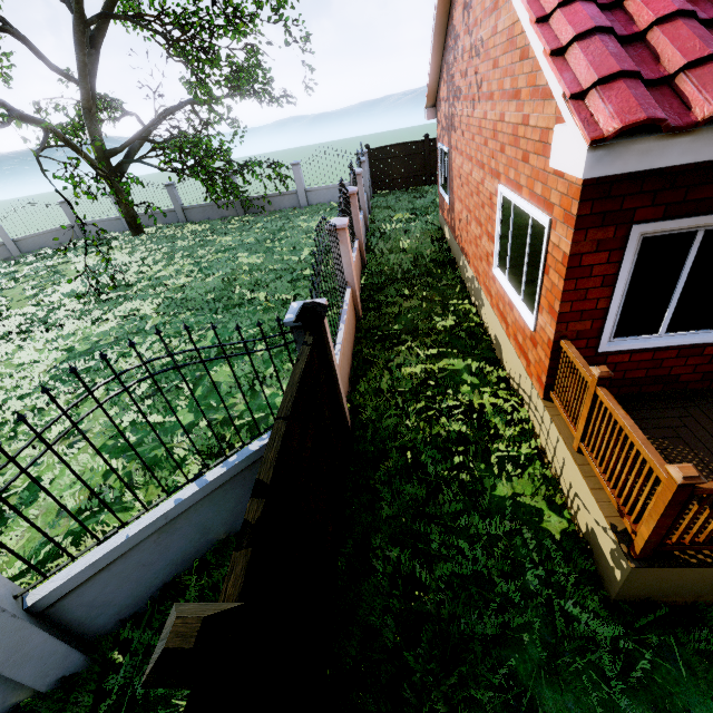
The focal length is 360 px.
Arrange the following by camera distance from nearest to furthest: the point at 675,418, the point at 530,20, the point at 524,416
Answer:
the point at 530,20 < the point at 675,418 < the point at 524,416

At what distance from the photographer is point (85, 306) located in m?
12.2

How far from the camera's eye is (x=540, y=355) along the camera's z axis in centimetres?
441

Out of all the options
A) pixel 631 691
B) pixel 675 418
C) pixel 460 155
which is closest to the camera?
pixel 631 691

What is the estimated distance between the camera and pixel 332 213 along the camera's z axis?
1716 cm

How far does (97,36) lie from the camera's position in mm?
16406

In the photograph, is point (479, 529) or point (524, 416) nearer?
point (479, 529)

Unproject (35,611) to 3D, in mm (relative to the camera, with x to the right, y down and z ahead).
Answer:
(-2874, 2276, 3188)

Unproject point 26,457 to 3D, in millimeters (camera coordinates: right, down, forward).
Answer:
(-6001, 1832, 6477)

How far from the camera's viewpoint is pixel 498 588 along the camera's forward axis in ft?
11.3

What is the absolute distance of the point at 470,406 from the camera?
5613 mm

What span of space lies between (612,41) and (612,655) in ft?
15.9

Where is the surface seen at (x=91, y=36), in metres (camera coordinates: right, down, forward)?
(-12.18, -14.74, 16.41)

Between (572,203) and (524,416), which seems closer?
(572,203)

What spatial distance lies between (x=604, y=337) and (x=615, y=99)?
2.37m

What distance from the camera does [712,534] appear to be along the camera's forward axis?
270 cm

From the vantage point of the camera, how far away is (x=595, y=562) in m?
3.50

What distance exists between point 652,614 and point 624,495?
1103 mm

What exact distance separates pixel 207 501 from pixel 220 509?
0.77 ft

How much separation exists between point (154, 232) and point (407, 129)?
184ft

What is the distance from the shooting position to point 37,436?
280 cm

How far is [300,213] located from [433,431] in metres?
16.5

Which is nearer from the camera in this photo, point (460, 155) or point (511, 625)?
point (511, 625)
